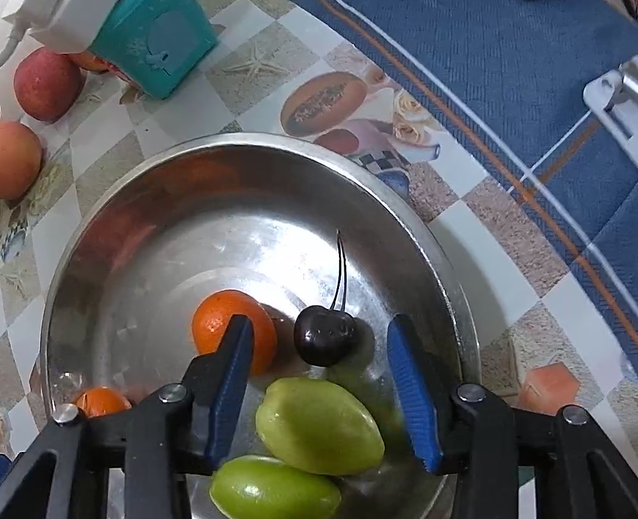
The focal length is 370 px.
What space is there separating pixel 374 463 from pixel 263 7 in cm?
30.3

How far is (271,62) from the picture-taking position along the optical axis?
0.214 metres

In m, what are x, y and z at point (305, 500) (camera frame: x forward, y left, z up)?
(0.123, 0.005, -0.096)

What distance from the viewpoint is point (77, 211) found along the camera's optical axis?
228 millimetres

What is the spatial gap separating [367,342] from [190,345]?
9.3cm

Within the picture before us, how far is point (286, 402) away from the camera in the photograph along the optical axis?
13.1 cm

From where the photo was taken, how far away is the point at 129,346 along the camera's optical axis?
0.192 m

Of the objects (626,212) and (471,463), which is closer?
(471,463)

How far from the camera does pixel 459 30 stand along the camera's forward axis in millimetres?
186

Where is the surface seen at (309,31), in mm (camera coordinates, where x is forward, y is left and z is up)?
(212, 6, 152)

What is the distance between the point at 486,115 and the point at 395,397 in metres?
0.149

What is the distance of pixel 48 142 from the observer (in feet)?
0.888

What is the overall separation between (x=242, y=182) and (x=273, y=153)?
2.8cm

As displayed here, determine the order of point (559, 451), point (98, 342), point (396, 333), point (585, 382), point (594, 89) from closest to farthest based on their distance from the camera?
point (559, 451) < point (396, 333) < point (585, 382) < point (594, 89) < point (98, 342)

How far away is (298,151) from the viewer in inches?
6.09

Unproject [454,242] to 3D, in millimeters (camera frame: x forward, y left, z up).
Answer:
(160, -62, 7)

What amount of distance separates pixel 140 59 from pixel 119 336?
0.176m

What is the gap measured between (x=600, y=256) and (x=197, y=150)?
0.680 feet

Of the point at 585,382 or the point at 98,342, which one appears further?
the point at 98,342

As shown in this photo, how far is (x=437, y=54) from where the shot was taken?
18.6 centimetres

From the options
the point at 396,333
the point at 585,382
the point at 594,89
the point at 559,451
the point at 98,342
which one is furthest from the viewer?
the point at 98,342

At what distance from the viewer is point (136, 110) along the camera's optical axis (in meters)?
0.238

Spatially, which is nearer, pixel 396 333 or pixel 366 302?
pixel 396 333
